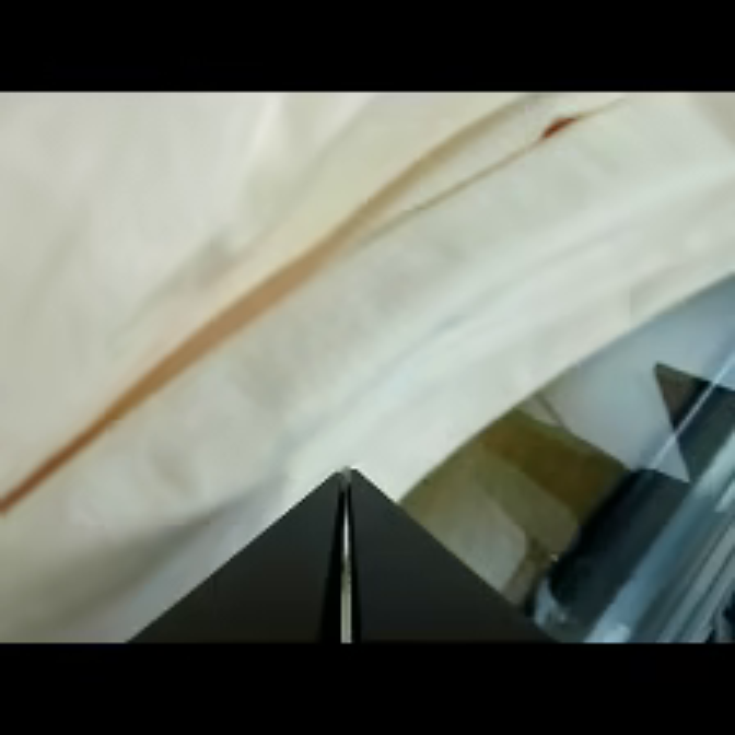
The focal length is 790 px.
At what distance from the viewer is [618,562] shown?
1.484ft

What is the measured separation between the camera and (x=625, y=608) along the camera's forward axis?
1.487 feet

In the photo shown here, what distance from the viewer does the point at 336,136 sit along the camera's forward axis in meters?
0.265

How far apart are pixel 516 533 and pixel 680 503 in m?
0.156

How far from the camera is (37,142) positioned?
0.668ft

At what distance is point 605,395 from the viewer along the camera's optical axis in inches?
16.17

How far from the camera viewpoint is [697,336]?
477 mm

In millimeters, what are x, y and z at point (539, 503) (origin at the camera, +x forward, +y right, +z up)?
(394, 99, -62)

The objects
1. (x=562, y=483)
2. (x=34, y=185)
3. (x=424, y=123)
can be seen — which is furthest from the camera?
(x=562, y=483)

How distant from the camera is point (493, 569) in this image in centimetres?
37.9

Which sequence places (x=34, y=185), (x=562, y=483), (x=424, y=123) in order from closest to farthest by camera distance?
(x=34, y=185) → (x=424, y=123) → (x=562, y=483)

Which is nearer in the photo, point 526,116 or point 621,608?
point 526,116

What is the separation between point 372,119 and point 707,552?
417mm

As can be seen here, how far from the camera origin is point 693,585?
531 millimetres

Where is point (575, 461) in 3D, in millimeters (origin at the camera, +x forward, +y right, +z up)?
(409, 121, -42)

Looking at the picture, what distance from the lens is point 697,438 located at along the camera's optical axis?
505 mm

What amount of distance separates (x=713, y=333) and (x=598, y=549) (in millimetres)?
160

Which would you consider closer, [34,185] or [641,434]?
[34,185]

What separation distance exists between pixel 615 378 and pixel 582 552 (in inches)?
4.08

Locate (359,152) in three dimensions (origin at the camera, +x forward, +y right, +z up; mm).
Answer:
(274, 6, 79)

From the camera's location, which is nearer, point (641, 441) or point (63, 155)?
point (63, 155)

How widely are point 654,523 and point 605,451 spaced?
7.4 cm

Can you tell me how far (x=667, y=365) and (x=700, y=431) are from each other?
0.076m
